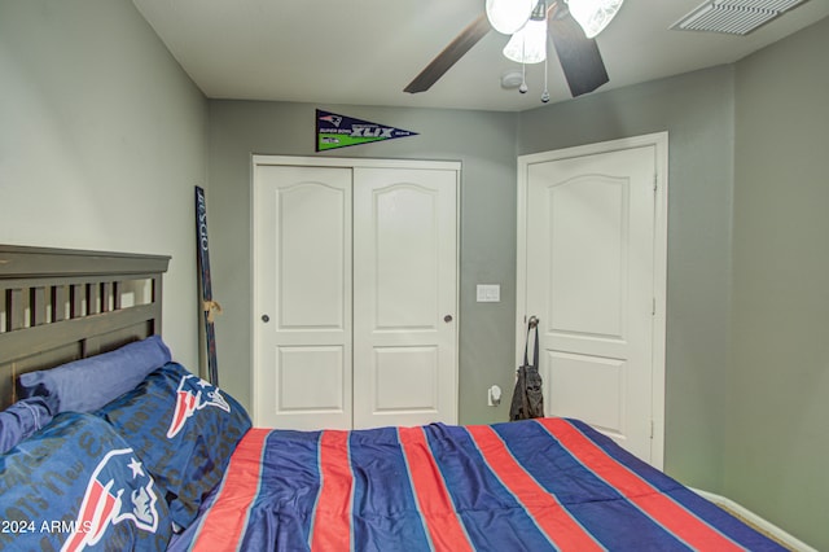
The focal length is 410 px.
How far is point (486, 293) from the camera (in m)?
3.08
